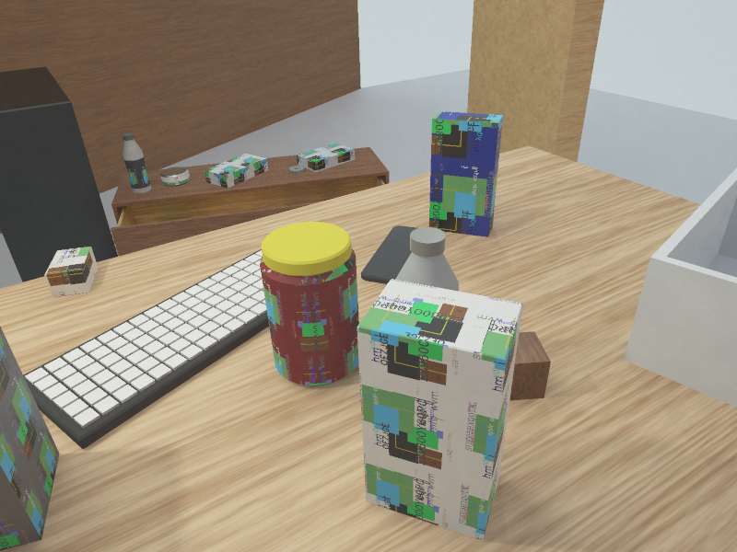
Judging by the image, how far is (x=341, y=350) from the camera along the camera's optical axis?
1.740 feet

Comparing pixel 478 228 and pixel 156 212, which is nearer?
pixel 478 228

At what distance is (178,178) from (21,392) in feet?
4.473

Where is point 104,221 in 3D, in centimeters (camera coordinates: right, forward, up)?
(-75.0, 158.0, 15.6)

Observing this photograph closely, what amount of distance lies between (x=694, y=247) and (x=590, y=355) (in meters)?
0.165

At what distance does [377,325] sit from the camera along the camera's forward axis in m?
0.345

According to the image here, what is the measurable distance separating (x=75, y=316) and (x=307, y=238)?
343 millimetres

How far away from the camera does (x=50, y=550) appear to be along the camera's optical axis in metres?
0.406

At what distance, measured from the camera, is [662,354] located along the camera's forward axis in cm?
53.5

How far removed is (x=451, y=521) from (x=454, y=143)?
503 millimetres

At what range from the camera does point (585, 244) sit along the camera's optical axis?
77.9 centimetres

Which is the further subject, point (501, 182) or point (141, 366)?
point (501, 182)

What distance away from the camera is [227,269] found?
0.717 metres

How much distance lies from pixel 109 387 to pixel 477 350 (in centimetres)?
37.9

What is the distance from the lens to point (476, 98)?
2.248 metres

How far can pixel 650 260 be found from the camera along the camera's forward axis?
0.506m

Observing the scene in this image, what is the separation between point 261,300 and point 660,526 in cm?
44.7

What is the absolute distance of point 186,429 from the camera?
0.504 m

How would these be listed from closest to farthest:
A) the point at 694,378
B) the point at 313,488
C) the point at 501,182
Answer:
the point at 313,488 < the point at 694,378 < the point at 501,182

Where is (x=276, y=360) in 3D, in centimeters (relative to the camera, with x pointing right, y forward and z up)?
(-9.1, 55.0, -8.3)

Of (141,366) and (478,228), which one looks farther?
(478,228)

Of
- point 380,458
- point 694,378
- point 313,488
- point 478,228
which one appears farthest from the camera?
point 478,228

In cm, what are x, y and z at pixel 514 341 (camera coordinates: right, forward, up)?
(9.2, 35.1, -4.2)
